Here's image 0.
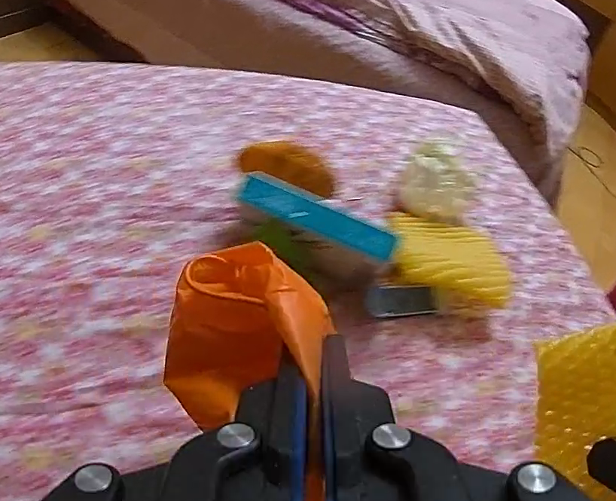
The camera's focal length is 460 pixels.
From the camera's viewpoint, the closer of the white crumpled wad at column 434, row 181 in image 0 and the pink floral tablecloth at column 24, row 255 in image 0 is the pink floral tablecloth.
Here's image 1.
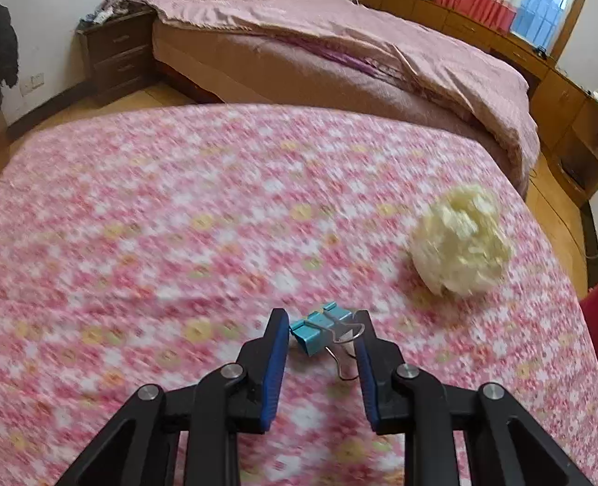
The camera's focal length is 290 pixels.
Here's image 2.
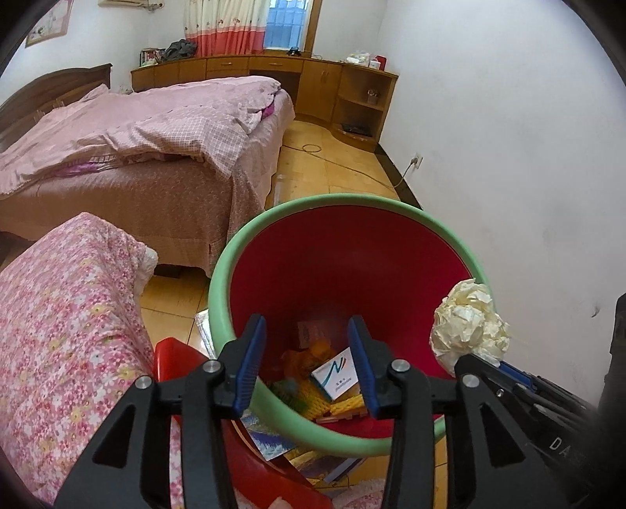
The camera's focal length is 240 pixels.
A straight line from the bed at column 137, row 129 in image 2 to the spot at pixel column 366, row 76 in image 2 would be 83.1 in long.
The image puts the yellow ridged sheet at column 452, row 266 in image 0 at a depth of 10.3 in.
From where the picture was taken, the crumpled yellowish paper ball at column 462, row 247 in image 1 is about 5.0 in away.
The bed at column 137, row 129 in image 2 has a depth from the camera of 18.3 in.
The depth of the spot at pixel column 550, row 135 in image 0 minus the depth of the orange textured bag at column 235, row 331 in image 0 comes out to 24.5 in.
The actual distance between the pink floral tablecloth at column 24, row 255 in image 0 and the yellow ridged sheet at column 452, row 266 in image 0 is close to 9.8 in.
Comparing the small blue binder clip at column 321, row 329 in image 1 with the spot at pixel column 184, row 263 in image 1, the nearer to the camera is the small blue binder clip at column 321, row 329 in image 1.
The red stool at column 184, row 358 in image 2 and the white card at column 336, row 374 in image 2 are 7.6 in apart.
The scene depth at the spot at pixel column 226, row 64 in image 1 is 36.4 in.
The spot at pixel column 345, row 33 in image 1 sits 27.3 in from the camera.
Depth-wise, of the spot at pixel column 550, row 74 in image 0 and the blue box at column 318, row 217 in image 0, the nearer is the blue box at column 318, row 217 in image 0.
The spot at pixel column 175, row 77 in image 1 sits 48.8 in from the camera.
